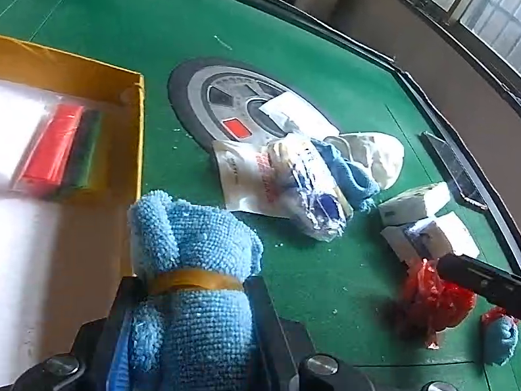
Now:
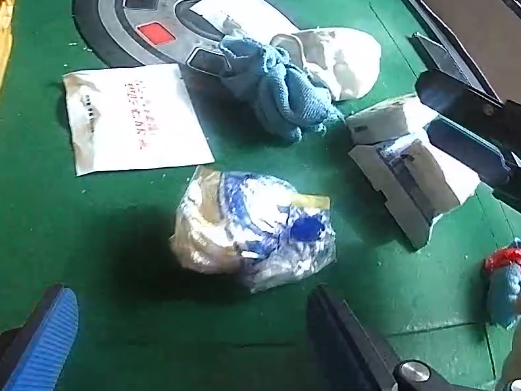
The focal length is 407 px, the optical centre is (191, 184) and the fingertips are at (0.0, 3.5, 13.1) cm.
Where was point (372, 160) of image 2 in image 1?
[399, 238]
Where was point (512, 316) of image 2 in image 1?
[504, 355]
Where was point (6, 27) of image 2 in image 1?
[142, 111]
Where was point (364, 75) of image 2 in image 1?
[392, 171]
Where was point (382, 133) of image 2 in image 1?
[406, 217]
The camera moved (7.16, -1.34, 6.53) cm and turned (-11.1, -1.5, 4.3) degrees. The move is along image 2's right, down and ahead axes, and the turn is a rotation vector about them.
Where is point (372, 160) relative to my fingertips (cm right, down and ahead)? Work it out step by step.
Match in image 1: (399, 238)
Lens distortion: too large to triangulate
Depth by eye ~ 26.4 cm
Right of the camera ~ 12.7 cm
Down from the camera ~ -1.7 cm
Offset = (right, down, depth) - fingertips = (12.7, -1.7, 26.4) - (0.0, 3.5, 13.1) = (12.7, -5.2, 13.3) cm
Would the fingertips close on that exact spot? no
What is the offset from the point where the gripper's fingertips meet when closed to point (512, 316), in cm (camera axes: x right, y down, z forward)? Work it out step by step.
Match in image 1: (504, 355)
Lens distortion: too large to triangulate
Depth by eye ~ 21.4 cm
Right of the camera ~ 23.3 cm
Down from the camera ~ 9.6 cm
Offset = (right, down, depth) - fingertips = (23.3, 9.6, 21.4) - (0.0, 3.5, 13.1) = (23.3, 6.1, 8.3) cm
Would the fingertips close on that exact spot? no
